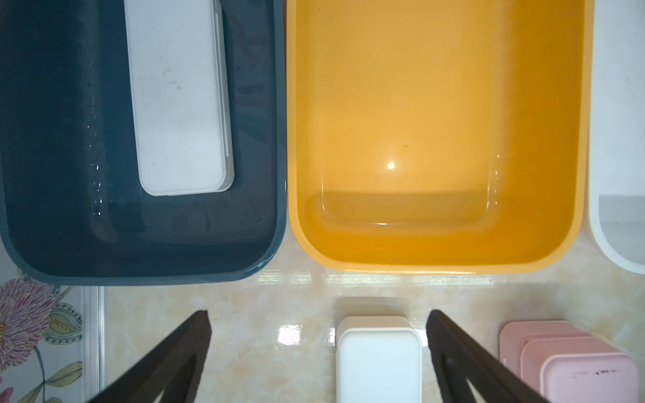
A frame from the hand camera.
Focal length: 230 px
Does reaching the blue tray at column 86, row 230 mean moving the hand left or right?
left
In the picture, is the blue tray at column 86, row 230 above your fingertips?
yes
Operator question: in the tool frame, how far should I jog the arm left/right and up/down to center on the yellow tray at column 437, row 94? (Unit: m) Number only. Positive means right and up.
0.132, 0.070
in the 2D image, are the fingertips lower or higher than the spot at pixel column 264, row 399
higher
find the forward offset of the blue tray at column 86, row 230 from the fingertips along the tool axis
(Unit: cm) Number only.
14.2
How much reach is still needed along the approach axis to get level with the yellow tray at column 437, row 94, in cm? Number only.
21.0
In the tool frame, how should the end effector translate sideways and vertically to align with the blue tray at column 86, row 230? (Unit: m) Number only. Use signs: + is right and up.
-0.255, -0.054
